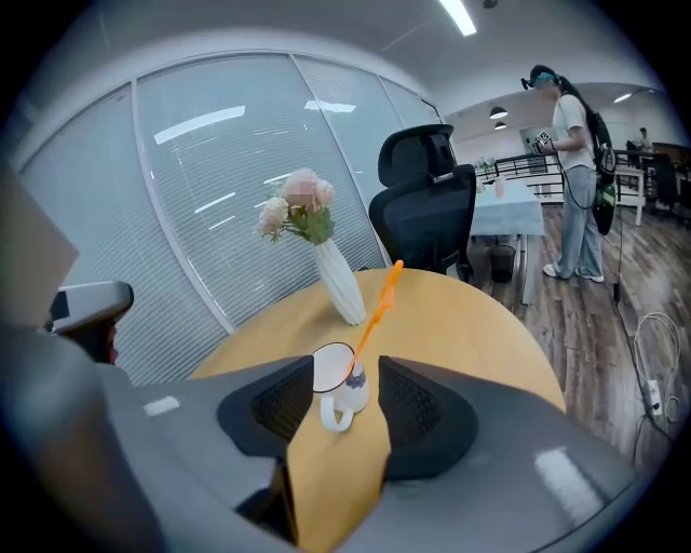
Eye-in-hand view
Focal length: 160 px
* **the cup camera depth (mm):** 177
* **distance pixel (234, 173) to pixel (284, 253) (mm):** 480
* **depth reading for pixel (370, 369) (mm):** 268
